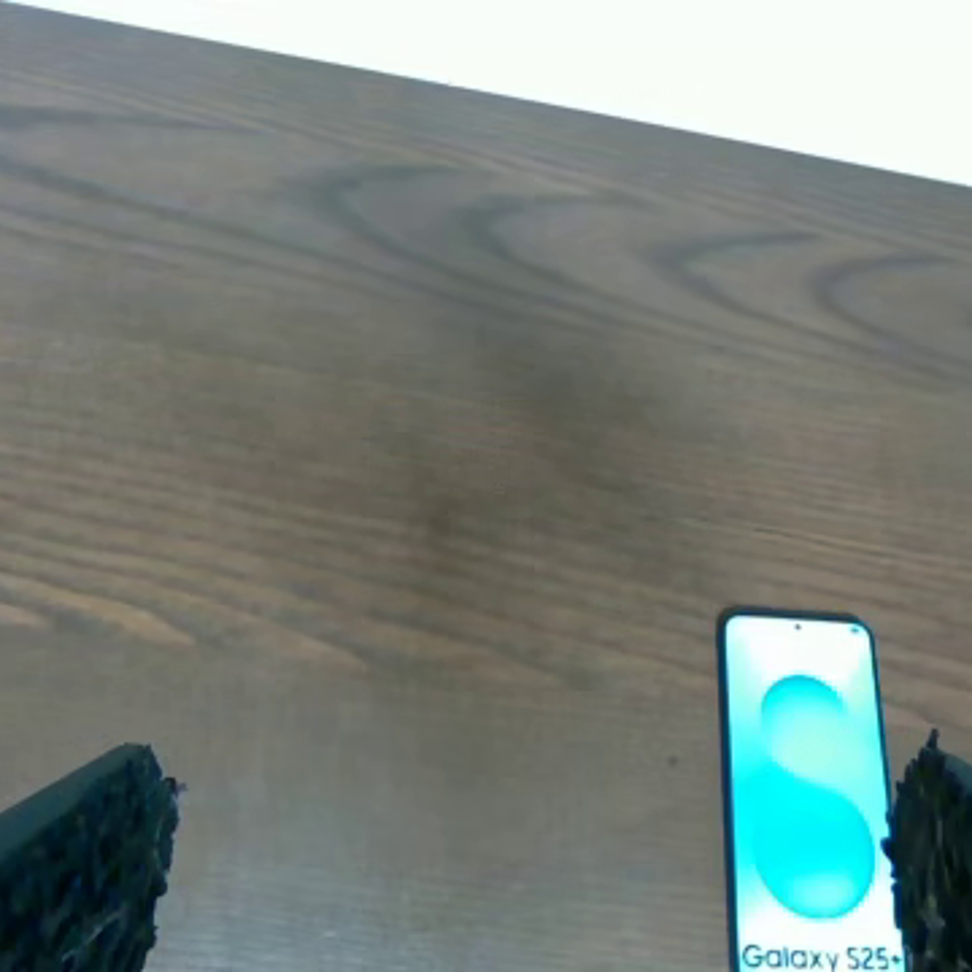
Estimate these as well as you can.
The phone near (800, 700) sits 335 millimetres from the gripper's fingertips.
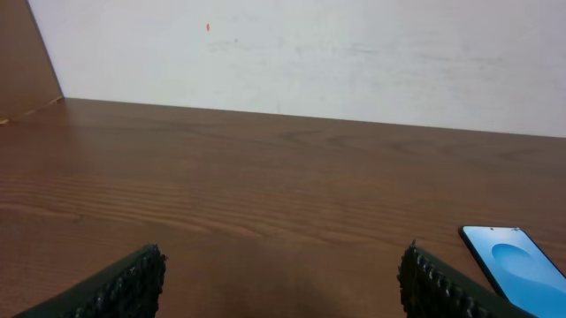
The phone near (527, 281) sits 315 millimetres from the gripper's fingertips.
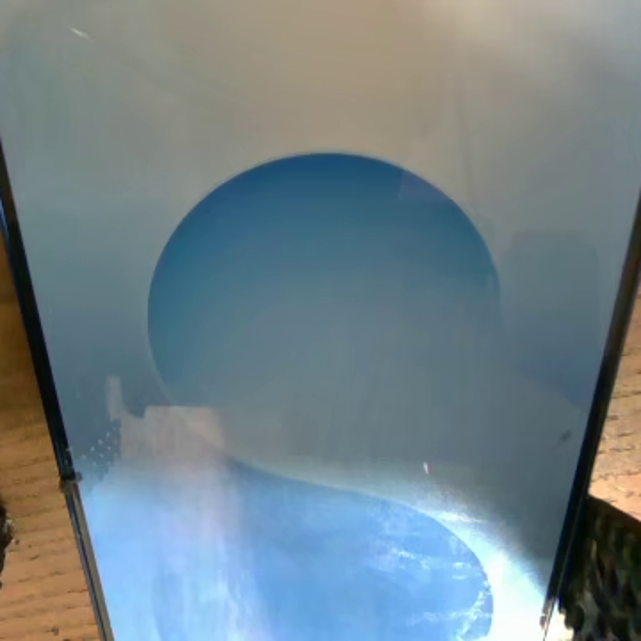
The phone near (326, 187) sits 57 millimetres from the gripper's fingertips.
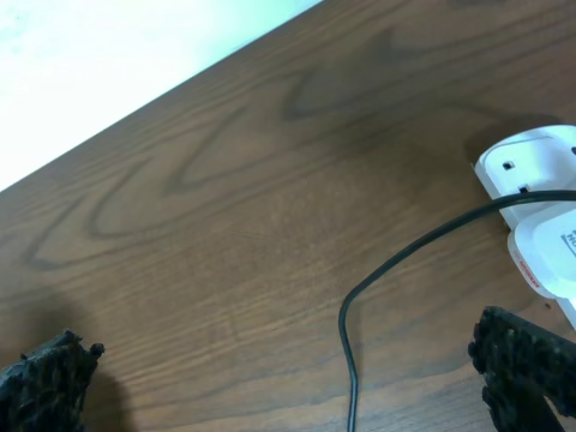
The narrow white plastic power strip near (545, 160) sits 251 millimetres from the gripper's fingertips.
